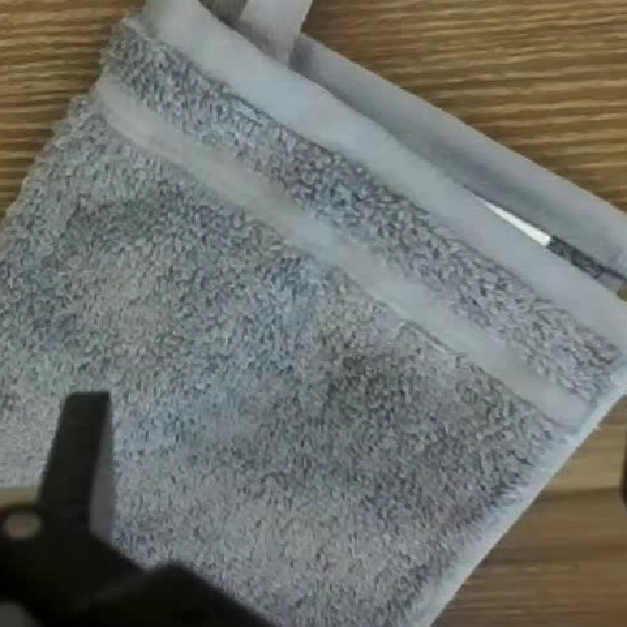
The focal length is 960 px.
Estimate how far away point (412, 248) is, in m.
0.265
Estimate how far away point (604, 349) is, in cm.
26.4
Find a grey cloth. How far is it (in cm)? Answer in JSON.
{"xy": [361, 360], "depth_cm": 28.0}
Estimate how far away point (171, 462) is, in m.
0.296
